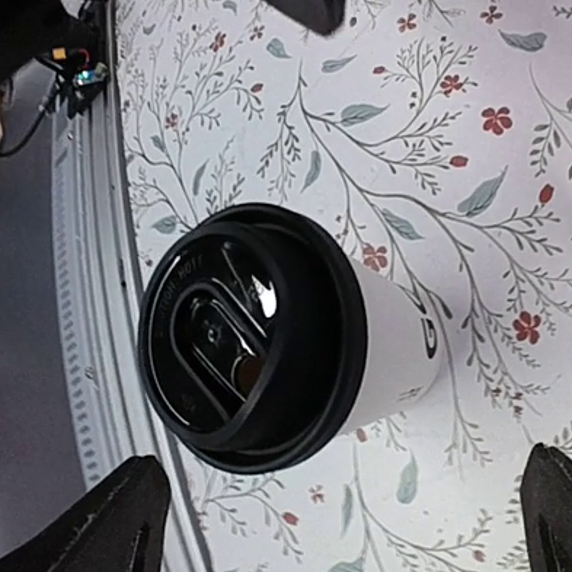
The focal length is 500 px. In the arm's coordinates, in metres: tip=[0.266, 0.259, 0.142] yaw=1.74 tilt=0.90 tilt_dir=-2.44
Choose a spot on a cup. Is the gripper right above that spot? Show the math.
Cup: at (280, 345)
Going straight down, the gripper lands at: (506, 419)
Gap right in the image ~ -0.025 m
Gap up in the image ~ 0.032 m
Image right, in the arm's axes = (cos(yaw), sin(yaw)) = (cos(1.74), sin(1.74)) = (-0.168, 0.986)
Image up, in the arm's axes = (-sin(yaw), cos(yaw)) = (-0.986, -0.168)
Move = gap right * image right + gap up * image up = -0.025 * (-0.168, 0.986) + 0.032 * (-0.986, -0.168) = (-0.027, -0.030) m
Goal = tip + move = (0.266, 0.259) + (-0.027, -0.030) = (0.239, 0.229) m
Length of the move = sqrt((-0.027)**2 + (-0.030)**2) = 0.040 m
Lined up (within 0.02 m)? 0.040 >= 0.02, so no
